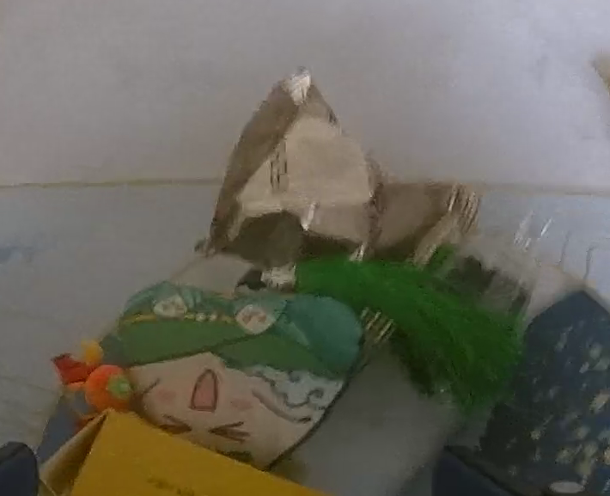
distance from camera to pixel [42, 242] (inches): 10.9
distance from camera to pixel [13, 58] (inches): 15.1
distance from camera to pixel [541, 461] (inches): 7.9
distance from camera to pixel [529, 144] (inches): 11.8
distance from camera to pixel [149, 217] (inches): 11.1
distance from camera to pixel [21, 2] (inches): 17.2
